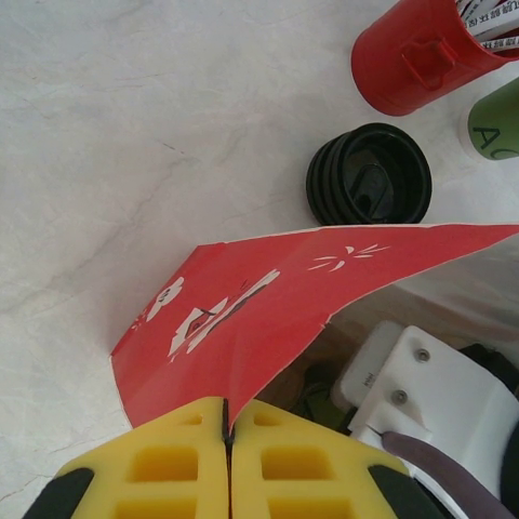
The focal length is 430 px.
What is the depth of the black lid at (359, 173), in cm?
34.5
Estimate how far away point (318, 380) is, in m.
0.309
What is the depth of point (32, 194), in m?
0.301
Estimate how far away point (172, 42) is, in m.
0.343
